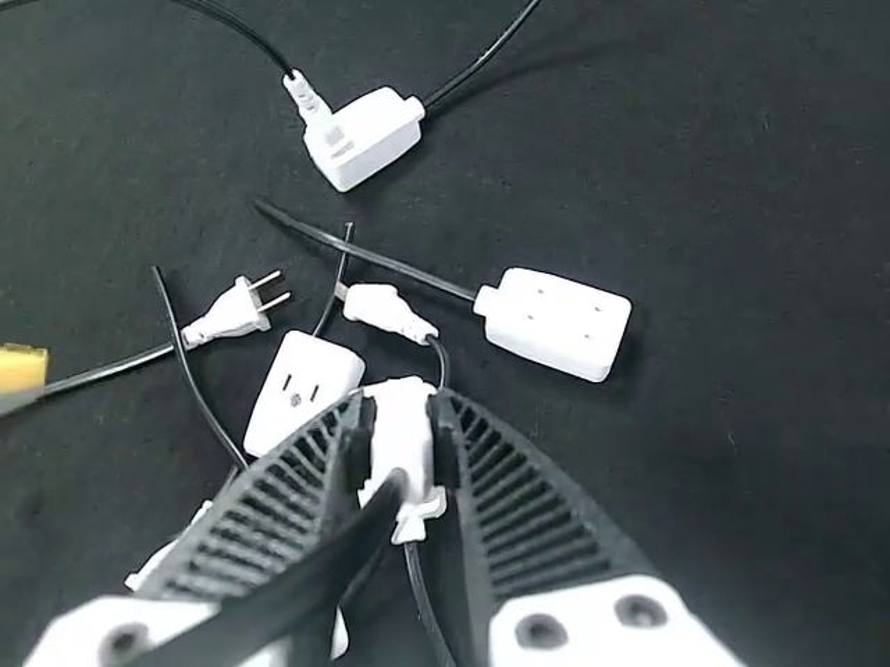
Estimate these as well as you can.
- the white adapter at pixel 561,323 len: 0.06 m
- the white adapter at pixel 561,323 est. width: 0.03 m
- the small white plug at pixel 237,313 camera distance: 0.26 m
